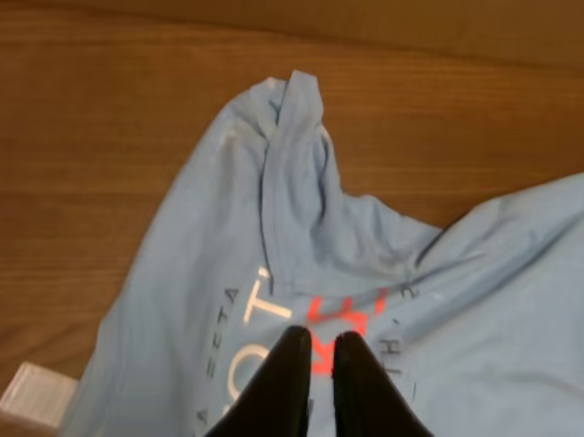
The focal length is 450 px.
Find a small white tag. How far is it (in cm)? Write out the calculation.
Position in the image: (37, 396)
Opposite edges: (9, 386), (65, 407)
Size in pixels = √((65 - 9)² + (407 - 386)²) = 60 px
Actual size ≈ 3.4 cm
Depth = focal length × actual size / size in pixels = 450 × 3.4 / 60 = 25.5 cm
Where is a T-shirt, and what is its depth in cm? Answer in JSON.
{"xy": [557, 318], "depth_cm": 37.8}
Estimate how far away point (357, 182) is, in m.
0.376
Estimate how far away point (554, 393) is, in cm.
35.1
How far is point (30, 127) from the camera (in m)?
0.318
